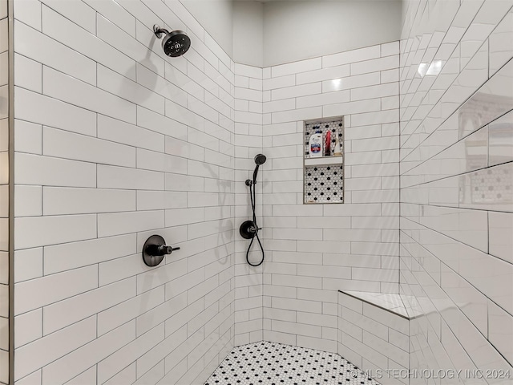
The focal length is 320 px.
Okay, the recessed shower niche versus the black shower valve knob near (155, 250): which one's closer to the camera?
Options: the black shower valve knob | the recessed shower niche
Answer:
the black shower valve knob
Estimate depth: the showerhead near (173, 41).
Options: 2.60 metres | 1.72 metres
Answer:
1.72 metres
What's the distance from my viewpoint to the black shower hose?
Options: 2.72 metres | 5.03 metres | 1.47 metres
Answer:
2.72 metres
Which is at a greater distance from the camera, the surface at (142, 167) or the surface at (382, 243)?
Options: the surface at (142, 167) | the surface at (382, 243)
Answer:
the surface at (382, 243)
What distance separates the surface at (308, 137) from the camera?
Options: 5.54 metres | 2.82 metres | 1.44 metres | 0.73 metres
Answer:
2.82 metres
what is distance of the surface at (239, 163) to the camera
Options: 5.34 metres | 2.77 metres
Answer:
2.77 metres
